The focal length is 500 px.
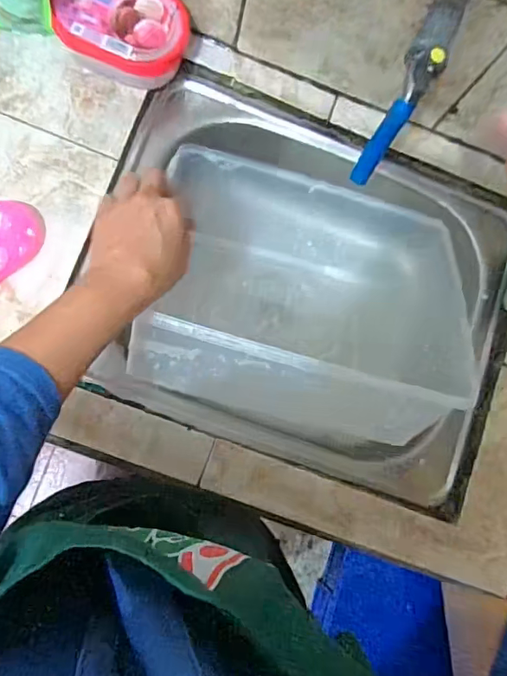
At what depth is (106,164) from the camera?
21.98 inches

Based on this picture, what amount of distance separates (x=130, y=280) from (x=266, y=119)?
1.099 ft

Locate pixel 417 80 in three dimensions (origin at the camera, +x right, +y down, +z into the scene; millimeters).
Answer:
(127, -201, 420)

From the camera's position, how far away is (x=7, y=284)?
0.521m

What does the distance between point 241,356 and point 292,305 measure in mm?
213

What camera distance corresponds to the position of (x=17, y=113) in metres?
0.555

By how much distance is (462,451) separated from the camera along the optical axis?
593mm

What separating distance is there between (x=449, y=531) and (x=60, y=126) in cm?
62.2

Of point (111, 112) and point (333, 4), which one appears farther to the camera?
point (111, 112)

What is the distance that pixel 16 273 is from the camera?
525 millimetres

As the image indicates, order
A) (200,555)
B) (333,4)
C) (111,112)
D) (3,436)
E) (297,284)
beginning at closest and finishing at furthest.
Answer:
(3,436), (200,555), (333,4), (111,112), (297,284)

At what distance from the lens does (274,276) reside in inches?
28.01

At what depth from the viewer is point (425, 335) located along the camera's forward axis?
0.659m

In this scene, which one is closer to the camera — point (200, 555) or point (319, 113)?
point (200, 555)

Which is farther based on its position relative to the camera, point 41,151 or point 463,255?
point 463,255

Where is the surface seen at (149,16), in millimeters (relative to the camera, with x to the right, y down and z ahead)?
(-112, -336, 544)

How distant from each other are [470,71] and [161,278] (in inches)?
15.18

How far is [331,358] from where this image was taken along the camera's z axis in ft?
2.129

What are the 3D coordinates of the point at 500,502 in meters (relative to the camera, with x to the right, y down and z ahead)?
(0.269, 0.182, 0.564)

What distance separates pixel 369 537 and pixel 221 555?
0.848 ft

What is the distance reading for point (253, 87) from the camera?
599 millimetres

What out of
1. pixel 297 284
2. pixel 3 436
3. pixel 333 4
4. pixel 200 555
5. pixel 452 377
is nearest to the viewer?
pixel 3 436

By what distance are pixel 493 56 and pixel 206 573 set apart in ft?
1.755
